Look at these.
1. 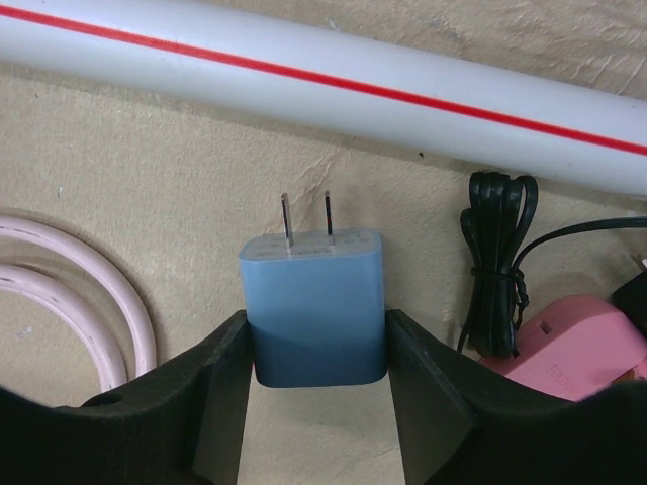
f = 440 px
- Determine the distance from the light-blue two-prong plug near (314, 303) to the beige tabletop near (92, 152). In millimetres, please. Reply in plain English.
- Straight-line distance, the light-blue two-prong plug near (314, 303) to the beige tabletop near (92, 152): 88 millimetres.
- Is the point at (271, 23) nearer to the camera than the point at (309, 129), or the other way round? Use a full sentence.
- Between the point at (309, 129) and the point at (271, 23), the one closer to the camera is the point at (271, 23).
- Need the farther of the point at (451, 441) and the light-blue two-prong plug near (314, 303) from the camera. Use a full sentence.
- Depth comparison of the point at (451, 441) and the light-blue two-prong plug near (314, 303): the farther is the light-blue two-prong plug near (314, 303).
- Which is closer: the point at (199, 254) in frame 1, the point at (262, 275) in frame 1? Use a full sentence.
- Looking at the point at (199, 254) in frame 1 and the point at (262, 275) in frame 1, the camera sits closer to the point at (262, 275) in frame 1.
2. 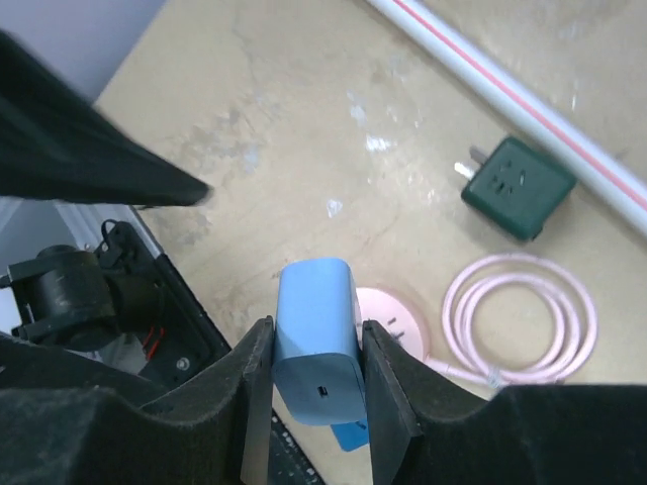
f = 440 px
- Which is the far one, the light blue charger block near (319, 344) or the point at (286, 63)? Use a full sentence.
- Depth comparison of the light blue charger block near (319, 344) and the point at (286, 63): the farther is the point at (286, 63).
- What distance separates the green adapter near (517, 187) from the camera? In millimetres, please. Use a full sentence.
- Measured from the camera, the green adapter near (517, 187) is 298 millimetres away.
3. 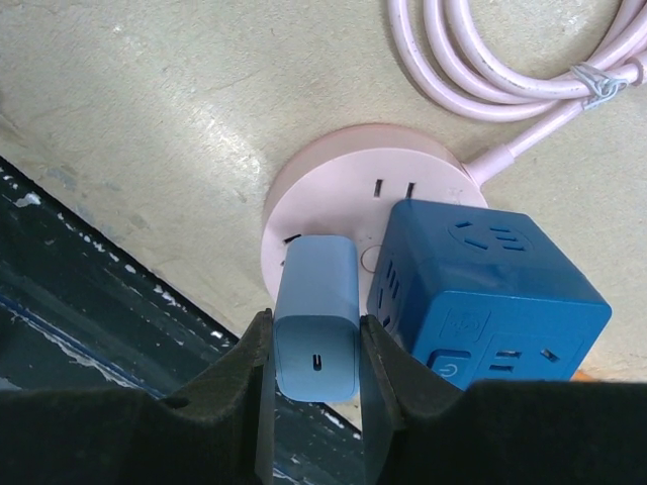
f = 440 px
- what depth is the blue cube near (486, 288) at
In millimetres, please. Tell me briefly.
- The depth of the blue cube near (486, 288) is 126 millimetres.
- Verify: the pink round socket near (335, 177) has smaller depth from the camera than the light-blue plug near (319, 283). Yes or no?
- no
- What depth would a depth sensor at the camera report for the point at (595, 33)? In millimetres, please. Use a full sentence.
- The point at (595, 33) has a depth from the camera of 172 millimetres.
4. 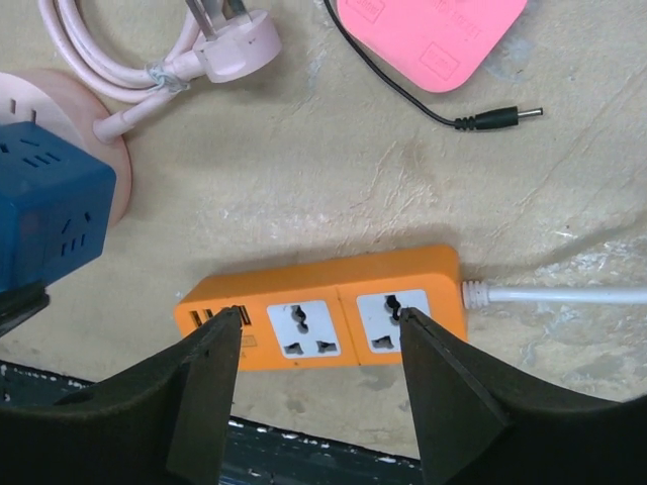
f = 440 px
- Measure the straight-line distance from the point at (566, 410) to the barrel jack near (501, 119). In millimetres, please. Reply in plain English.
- Straight-line distance, the point at (566, 410) to the barrel jack near (501, 119): 154 millimetres.
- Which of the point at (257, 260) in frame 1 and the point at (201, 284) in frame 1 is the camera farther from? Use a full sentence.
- Seen from the camera, of the point at (257, 260) in frame 1 and the point at (201, 284) in frame 1 the further one is the point at (201, 284) in frame 1.
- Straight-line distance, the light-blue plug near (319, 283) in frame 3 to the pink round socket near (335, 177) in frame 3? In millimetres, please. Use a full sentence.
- Taking depth into account, the light-blue plug near (319, 283) in frame 3 and the pink round socket near (335, 177) in frame 3 are 46 millimetres apart.
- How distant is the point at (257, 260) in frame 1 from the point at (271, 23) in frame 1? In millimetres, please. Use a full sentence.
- As the crow flies, the point at (271, 23) in frame 1 to the point at (257, 260) in frame 1 is 61 millimetres.
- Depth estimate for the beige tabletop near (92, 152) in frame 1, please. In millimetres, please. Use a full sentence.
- The beige tabletop near (92, 152) in frame 1 lies at roughly 142 millimetres from the camera.
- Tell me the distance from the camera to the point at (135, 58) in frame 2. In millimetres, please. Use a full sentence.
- Along the camera's viewing axis, the point at (135, 58) in frame 2 is 533 millimetres out.
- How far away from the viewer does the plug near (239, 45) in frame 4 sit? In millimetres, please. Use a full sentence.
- The plug near (239, 45) in frame 4 is at a depth of 181 millimetres.
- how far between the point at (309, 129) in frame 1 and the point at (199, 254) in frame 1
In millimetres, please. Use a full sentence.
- Taking depth into account, the point at (309, 129) in frame 1 and the point at (199, 254) in frame 1 are 56 millimetres apart.
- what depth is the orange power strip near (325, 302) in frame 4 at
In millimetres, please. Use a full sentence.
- The orange power strip near (325, 302) in frame 4 appears at a camera distance of 220 millimetres.
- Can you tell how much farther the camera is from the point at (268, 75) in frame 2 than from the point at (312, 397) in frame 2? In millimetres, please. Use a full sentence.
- The extra depth of the point at (268, 75) in frame 2 over the point at (312, 397) in frame 2 is 314 millimetres.
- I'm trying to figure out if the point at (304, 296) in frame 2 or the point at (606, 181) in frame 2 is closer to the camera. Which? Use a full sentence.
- Comparing the point at (304, 296) in frame 2 and the point at (606, 181) in frame 2, the smaller distance from the camera belongs to the point at (304, 296) in frame 2.
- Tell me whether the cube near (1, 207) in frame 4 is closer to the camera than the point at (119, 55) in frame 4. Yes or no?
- yes
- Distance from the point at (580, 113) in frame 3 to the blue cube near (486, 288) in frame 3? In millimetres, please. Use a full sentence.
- The Euclidean distance from the blue cube near (486, 288) in frame 3 to the point at (580, 113) in frame 3 measures 113 millimetres.
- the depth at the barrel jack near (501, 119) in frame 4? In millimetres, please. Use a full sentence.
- The barrel jack near (501, 119) in frame 4 has a depth from the camera of 188 millimetres.
